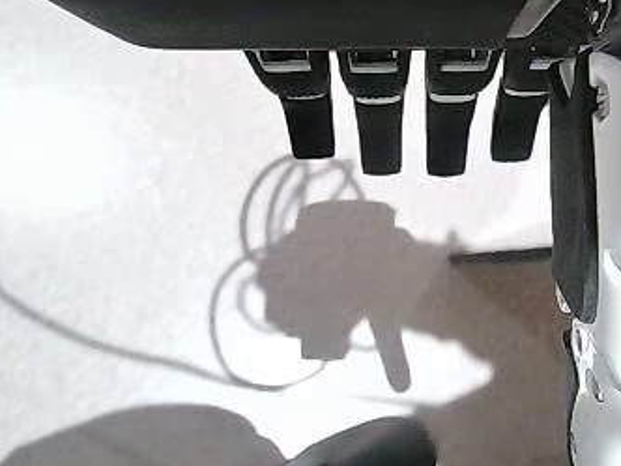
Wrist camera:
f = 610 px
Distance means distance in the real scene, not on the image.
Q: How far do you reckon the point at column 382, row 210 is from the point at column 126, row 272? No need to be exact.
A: 20 centimeters
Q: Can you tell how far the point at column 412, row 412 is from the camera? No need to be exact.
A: 47 centimeters
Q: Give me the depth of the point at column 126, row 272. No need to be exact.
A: 50 centimeters
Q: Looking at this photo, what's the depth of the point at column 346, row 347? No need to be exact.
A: 49 centimeters
